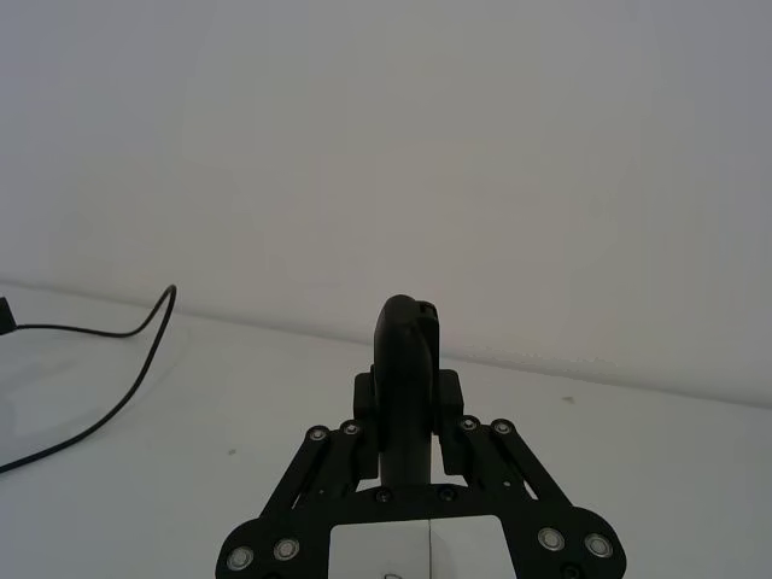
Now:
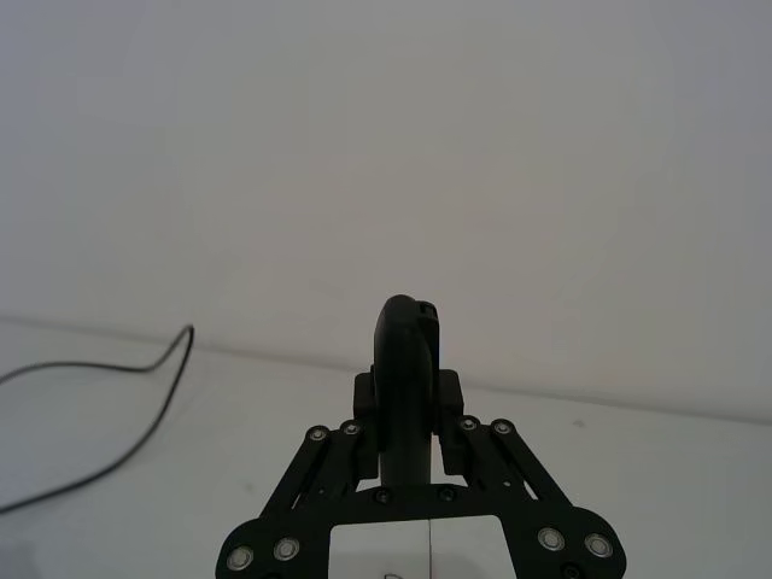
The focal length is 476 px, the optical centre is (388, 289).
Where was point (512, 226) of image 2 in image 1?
[510, 196]
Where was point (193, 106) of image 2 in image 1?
[177, 55]
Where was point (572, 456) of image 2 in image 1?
[562, 433]
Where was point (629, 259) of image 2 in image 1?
[629, 235]
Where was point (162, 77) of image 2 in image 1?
[143, 21]
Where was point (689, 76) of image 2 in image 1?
[705, 41]
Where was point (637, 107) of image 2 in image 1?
[648, 74]
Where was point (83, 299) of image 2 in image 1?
[59, 260]
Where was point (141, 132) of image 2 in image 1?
[121, 81]
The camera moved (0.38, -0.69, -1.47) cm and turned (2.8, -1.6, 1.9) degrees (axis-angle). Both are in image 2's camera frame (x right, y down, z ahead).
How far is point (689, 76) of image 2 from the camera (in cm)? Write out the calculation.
In image 1: (705, 41)
Lens distortion: small
With the camera's turn undone = (705, 41) rotated by (-2.8, 1.6, -1.9) degrees = (708, 55)
Parallax in y = 55 - 76 = -21 px
Pixels from centre = 55 - 289 = -234 px
Depth = (focal length * move down - pixels from centre * move ahead) / parallax = (476 * (-0.69) - (-234) * (-1.47)) / (-21) = (-328.44 - 343.98) / (-21) = -672.42 / (-21) = 32.0 cm
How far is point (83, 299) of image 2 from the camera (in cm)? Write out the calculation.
In image 1: (59, 260)
Lens distortion: small
With the camera's turn undone = (59, 260) rotated by (-2.8, 1.6, -1.9) degrees = (78, 294)
Parallax in x = 78 - 83 = -5 px, too small to triangulate
Depth: about 52.7 cm
